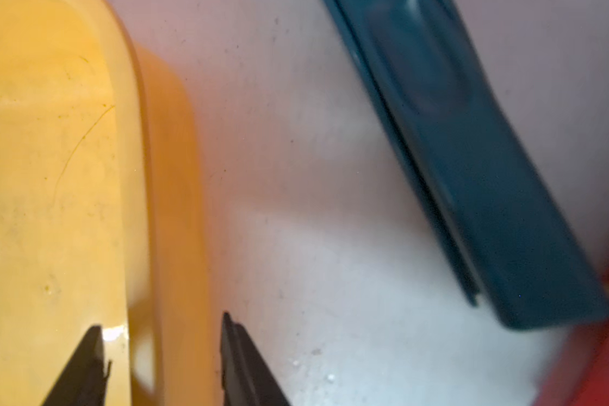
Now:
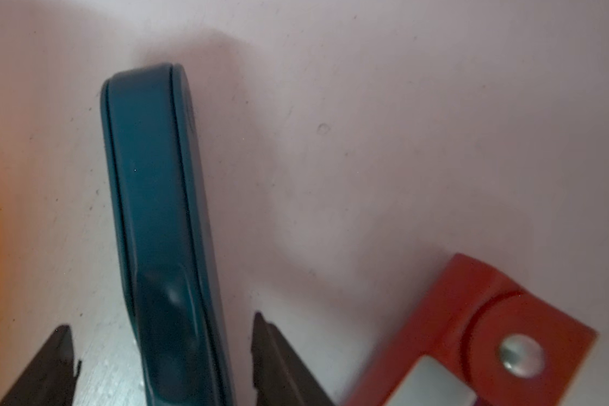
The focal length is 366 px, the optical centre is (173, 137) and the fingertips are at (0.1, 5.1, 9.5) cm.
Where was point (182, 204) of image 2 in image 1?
out of view
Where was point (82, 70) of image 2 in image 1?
out of view
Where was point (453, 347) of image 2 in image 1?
out of view
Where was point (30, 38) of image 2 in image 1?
out of view
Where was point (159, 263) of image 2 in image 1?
out of view
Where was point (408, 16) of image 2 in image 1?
out of view
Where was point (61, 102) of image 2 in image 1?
out of view
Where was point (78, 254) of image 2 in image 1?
[271, 86]
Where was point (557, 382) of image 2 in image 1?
out of view
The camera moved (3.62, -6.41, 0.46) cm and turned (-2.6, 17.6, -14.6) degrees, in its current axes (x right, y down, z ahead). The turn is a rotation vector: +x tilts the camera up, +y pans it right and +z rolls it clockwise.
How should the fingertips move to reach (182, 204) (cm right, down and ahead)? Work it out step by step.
Match in image 1: out of view, so can't triangulate
Depth by eye ~ 10.8 cm
Right of the camera = (x - centre x) * depth / focal length = (182 - 173) * 10.8 / 366 = 0.3 cm
Down from the camera = (y - centre y) * depth / focal length = (204 - 137) * 10.8 / 366 = 2.0 cm
Offset = (right, down, depth) - fingertips = (0.3, 2.0, 10.8) - (0.1, 5.1, 9.5) = (0.2, -3.1, 1.3) cm
Is that point where the fingertips would close? no
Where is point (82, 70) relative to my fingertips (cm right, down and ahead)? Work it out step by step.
Match in image 1: out of view, so can't triangulate
Depth by eye ~ 15.3 cm
Right of the camera ~ -3.8 cm
Down from the camera ~ -2.6 cm
Offset = (right, down, depth) - fingertips = (-3.8, -2.6, 15.3) - (0.1, 5.1, 9.5) = (-3.9, -7.7, 5.8) cm
Is that point where the fingertips would close? no
